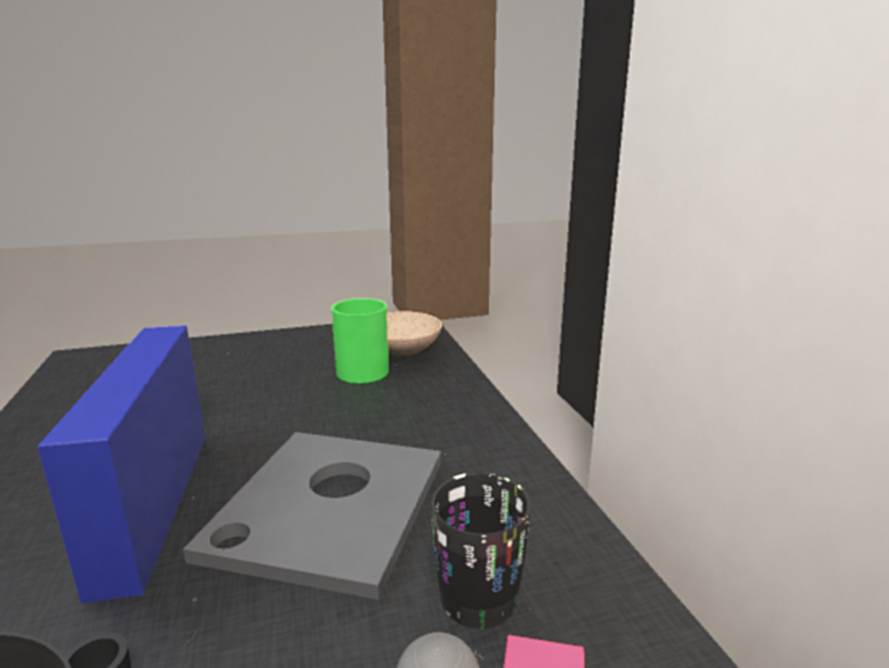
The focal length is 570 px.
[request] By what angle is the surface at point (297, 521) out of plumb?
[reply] about 90 deg
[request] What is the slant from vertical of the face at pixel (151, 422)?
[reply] about 0 deg
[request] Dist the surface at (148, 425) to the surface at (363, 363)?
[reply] about 10.8 inches
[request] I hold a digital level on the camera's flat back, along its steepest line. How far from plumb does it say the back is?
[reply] about 21 deg
